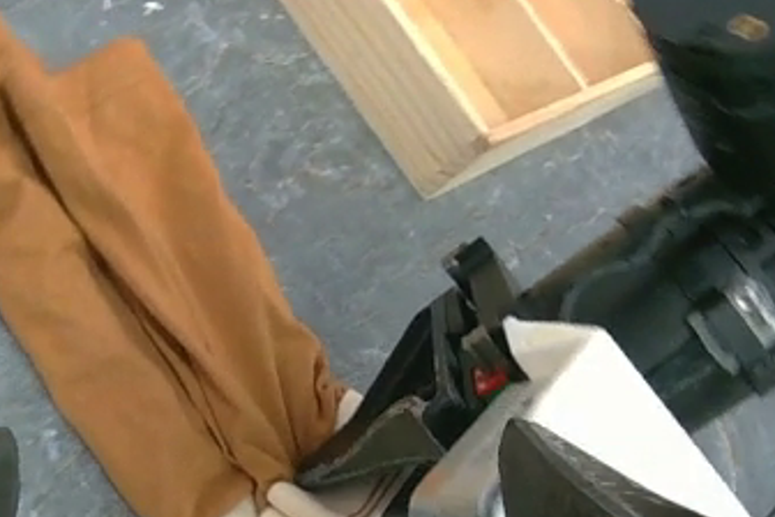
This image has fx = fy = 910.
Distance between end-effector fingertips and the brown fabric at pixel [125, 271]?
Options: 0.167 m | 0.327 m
0.167 m
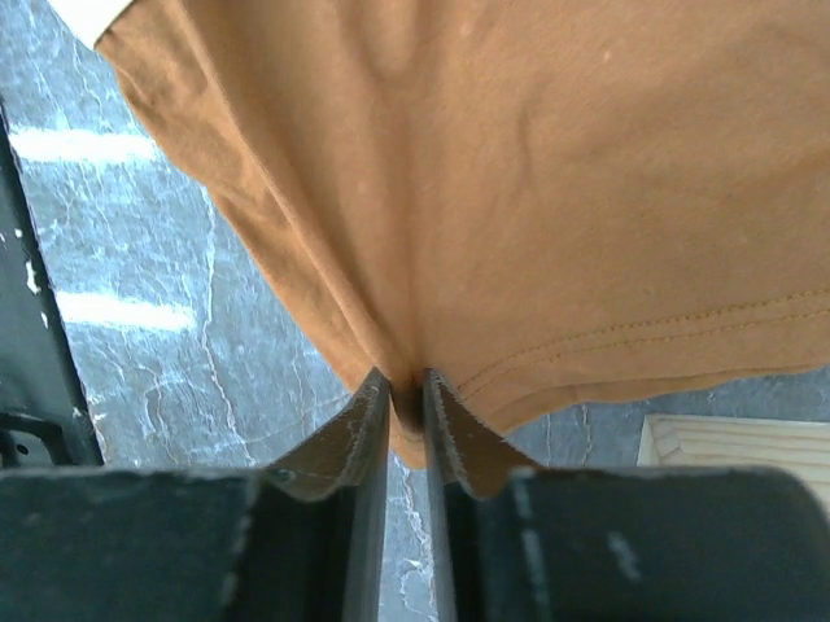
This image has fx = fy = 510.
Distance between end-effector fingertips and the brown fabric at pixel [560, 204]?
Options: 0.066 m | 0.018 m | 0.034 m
0.066 m
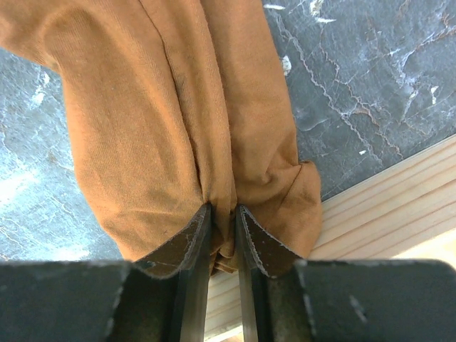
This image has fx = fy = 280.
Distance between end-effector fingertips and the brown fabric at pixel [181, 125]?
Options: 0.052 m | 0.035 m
0.052 m
